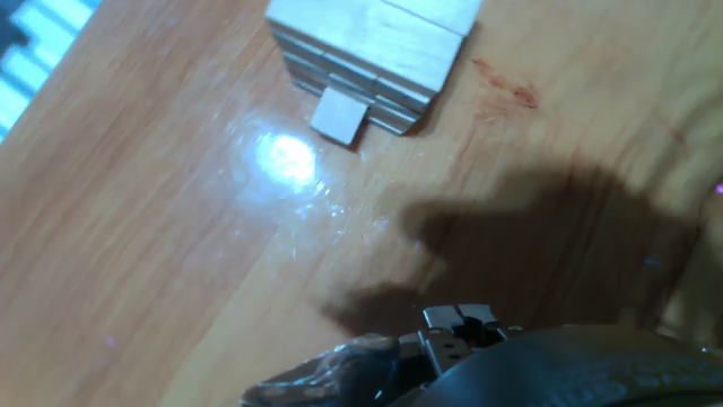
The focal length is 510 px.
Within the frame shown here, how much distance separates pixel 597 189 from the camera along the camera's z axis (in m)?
0.331

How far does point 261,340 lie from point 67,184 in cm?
15.1

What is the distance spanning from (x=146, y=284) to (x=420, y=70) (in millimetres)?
218

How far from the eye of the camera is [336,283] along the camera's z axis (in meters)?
0.322

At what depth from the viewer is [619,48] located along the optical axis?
32.9 cm

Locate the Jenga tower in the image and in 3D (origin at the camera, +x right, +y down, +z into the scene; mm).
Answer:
[373, 45], at (2, -64, 203)

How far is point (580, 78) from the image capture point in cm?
32.8

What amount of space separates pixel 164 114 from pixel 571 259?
27.1 centimetres

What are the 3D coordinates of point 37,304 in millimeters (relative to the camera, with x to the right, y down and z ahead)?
(-201, 59, 311)

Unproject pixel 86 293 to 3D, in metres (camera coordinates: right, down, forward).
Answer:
(-0.172, 0.053, 0.313)

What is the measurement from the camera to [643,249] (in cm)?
33.3

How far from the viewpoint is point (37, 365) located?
0.312m

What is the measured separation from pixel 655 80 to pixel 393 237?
197mm

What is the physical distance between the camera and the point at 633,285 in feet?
1.093

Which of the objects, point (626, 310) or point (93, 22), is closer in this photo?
point (93, 22)

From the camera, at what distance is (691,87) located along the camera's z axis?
0.333 meters
